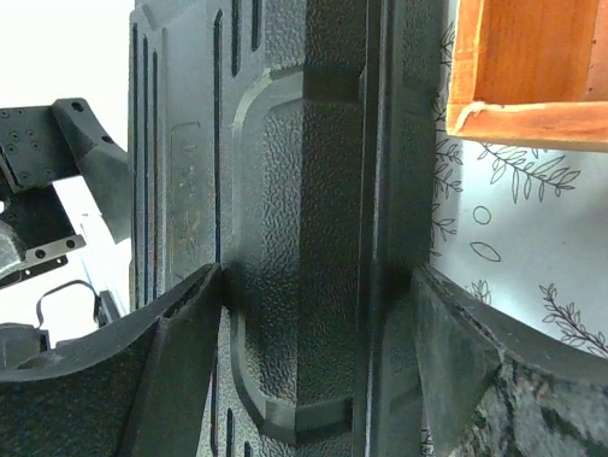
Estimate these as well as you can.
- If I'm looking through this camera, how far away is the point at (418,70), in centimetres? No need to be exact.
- 14cm.
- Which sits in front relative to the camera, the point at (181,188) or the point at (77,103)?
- The point at (181,188).
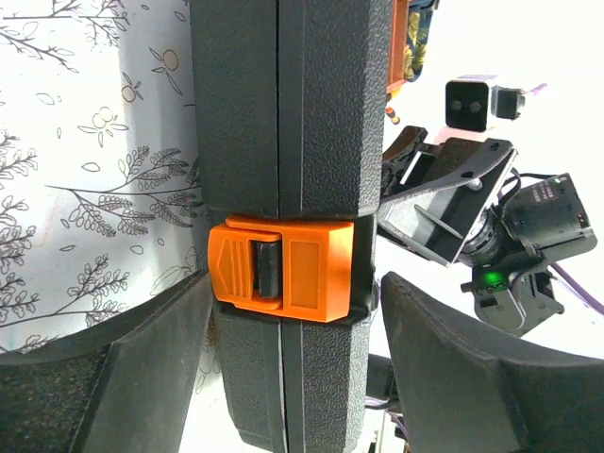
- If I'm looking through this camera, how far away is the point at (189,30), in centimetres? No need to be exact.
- 15cm.
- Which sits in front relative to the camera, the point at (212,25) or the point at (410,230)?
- The point at (212,25).
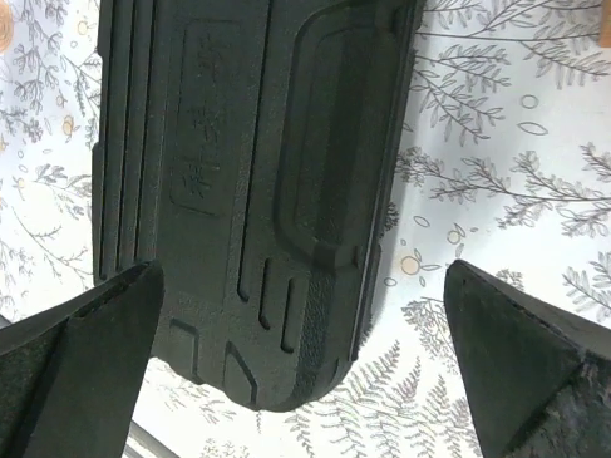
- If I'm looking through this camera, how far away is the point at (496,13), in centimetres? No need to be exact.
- 20cm.
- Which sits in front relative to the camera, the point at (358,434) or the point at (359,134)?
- The point at (359,134).
